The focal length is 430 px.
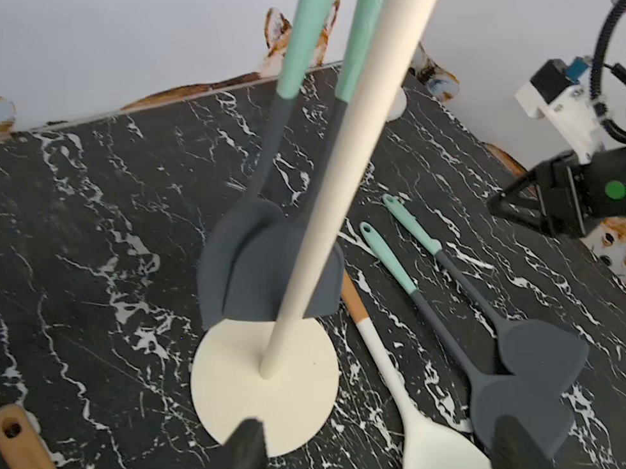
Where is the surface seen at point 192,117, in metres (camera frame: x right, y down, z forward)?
(-0.155, -0.149, 0.596)

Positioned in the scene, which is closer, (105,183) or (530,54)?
(105,183)

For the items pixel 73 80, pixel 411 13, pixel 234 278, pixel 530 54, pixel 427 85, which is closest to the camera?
pixel 411 13

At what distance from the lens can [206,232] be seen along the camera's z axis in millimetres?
507

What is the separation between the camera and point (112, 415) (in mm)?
397

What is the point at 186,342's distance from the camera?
439 mm

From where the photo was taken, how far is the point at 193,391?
0.414m

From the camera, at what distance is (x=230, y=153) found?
0.576 metres

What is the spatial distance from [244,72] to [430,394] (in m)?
0.512

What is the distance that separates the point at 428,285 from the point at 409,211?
0.111 m

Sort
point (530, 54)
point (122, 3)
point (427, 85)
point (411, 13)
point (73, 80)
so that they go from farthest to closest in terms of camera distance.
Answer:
point (427, 85)
point (530, 54)
point (73, 80)
point (122, 3)
point (411, 13)

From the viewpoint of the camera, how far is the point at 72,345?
41.9 centimetres

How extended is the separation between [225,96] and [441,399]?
18.69 inches

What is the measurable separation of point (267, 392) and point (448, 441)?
179 mm

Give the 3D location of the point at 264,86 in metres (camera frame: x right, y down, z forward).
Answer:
(-0.072, -0.217, 0.669)

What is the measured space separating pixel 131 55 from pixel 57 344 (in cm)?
32.2

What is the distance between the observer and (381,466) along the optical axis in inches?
16.27

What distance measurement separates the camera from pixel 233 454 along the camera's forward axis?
86 mm

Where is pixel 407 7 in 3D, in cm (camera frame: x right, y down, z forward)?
(3.5, -8.0, 15.1)

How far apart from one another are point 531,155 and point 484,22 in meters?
0.239

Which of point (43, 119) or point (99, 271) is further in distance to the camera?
point (43, 119)

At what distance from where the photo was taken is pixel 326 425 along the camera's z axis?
1.389 feet

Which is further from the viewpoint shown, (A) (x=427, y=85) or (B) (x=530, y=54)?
(A) (x=427, y=85)
